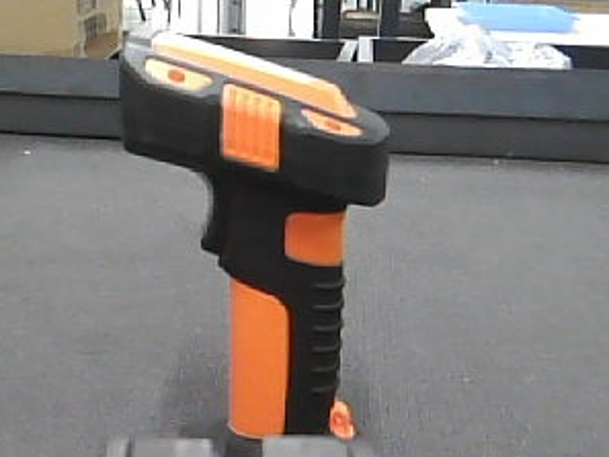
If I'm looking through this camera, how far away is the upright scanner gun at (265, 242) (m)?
Close to 0.378 meters.
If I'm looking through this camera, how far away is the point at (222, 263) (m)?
Close to 0.385 meters.
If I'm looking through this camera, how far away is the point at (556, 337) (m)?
Close to 0.587 meters.
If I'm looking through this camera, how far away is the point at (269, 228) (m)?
Close to 0.376 meters.
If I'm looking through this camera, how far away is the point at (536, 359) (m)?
Close to 0.557 meters.
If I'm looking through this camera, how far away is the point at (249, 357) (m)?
Close to 0.395 meters.
